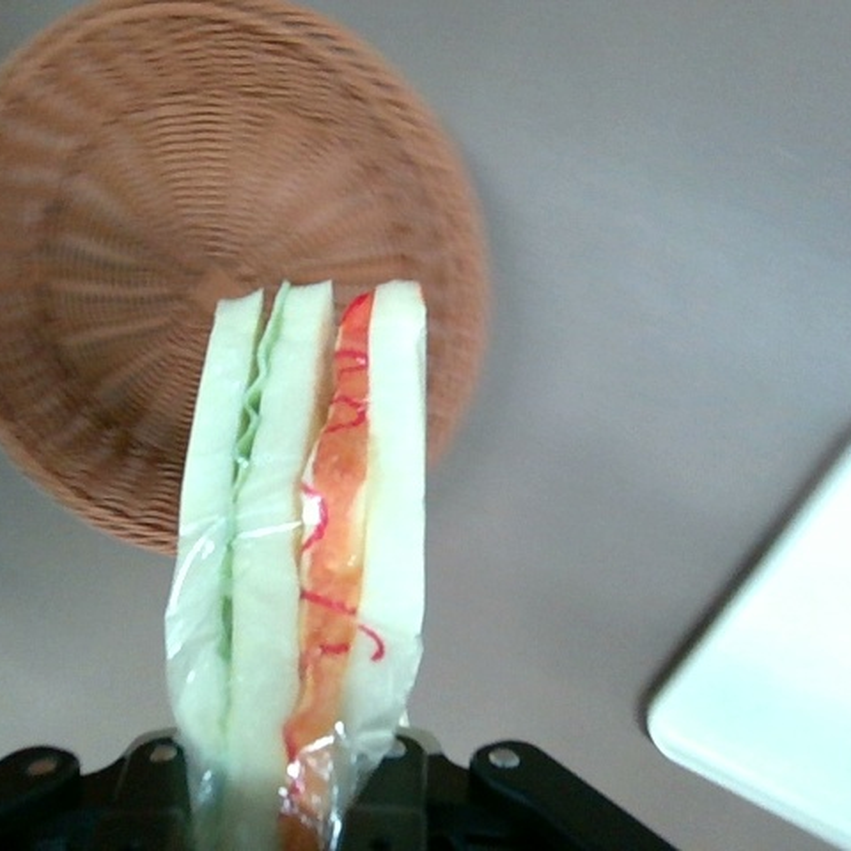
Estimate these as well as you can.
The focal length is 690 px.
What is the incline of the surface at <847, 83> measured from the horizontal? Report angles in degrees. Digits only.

0

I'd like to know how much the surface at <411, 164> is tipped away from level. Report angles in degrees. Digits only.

46

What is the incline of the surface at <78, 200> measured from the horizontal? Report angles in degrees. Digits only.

21

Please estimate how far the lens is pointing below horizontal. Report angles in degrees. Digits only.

77

